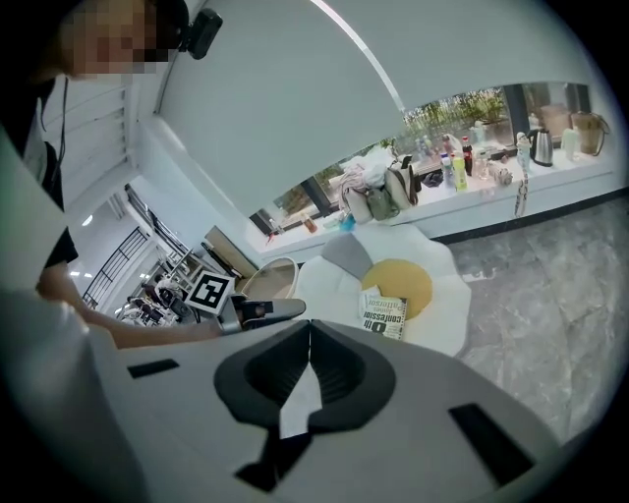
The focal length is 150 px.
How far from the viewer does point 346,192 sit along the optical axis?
2.849 ft

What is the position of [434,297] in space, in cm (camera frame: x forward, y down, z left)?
(52.0, 20.7, -53.3)

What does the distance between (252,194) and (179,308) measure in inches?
114.29

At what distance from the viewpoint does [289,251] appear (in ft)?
4.866

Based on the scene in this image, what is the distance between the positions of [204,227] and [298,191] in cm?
141.2

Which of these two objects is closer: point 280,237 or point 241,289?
point 280,237

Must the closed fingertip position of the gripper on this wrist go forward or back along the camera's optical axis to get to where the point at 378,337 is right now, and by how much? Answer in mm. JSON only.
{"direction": "back", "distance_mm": 32}

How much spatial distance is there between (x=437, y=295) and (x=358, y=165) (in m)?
1.118

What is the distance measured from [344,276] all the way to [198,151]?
181.6 centimetres

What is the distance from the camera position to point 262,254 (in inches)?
68.06

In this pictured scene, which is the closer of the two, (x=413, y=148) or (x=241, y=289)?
(x=413, y=148)

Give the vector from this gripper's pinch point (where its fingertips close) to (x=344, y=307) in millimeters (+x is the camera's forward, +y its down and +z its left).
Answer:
(610, 239, -170)

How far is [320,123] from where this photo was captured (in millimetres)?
746

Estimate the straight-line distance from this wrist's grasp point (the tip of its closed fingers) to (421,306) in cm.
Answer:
66.5

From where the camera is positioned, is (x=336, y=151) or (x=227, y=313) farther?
(x=336, y=151)

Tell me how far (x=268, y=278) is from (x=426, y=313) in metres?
1.131

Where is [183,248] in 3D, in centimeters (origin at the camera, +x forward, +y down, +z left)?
(277.2, -3.8, 296.9)

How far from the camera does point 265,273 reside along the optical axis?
4.029 ft

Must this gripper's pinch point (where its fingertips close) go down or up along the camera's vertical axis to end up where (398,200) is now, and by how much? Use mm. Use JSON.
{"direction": "up", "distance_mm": 326}

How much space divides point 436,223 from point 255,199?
1.531 m

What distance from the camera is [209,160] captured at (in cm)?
118.0

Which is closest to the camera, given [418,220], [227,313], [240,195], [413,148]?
[227,313]

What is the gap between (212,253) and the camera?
2.270 metres

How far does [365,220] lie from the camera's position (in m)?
0.913

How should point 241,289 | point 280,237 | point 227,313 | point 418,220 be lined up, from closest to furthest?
point 227,313 < point 418,220 < point 280,237 < point 241,289

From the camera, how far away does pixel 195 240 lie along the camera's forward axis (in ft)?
7.342

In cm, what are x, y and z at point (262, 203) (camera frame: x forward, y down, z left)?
(139.7, -45.7, 49.3)
